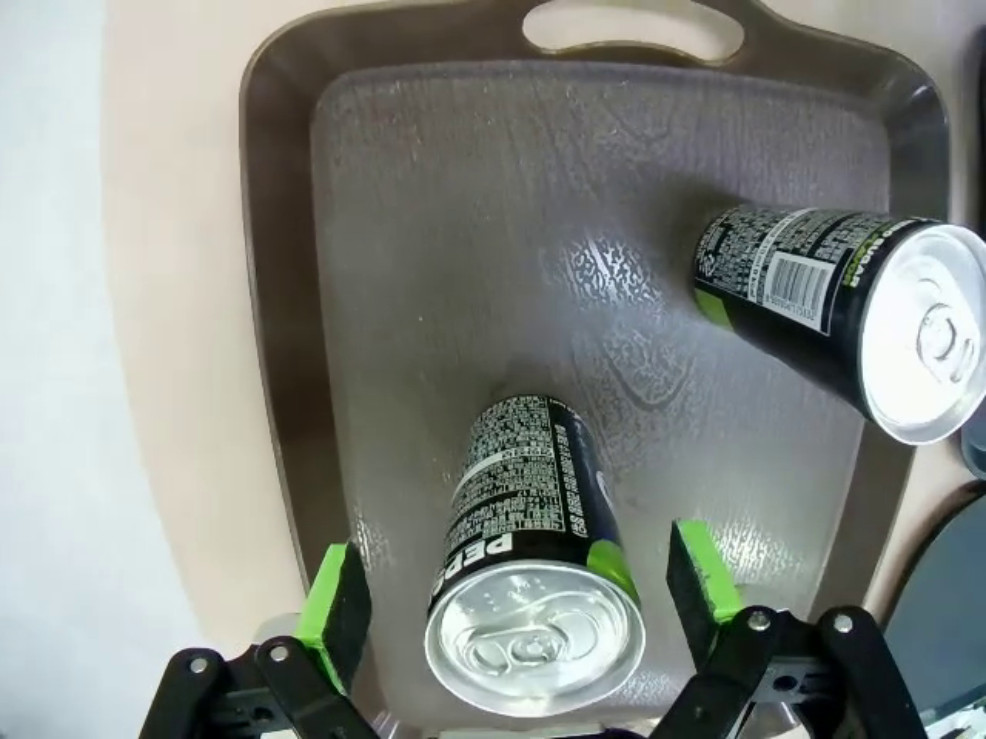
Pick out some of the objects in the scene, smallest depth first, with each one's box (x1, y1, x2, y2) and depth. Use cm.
black soda can: [693, 205, 986, 445], 9.5 cm
black soda can: [425, 394, 644, 717], 11.5 cm
brown plastic tray: [242, 0, 947, 731], 17.3 cm

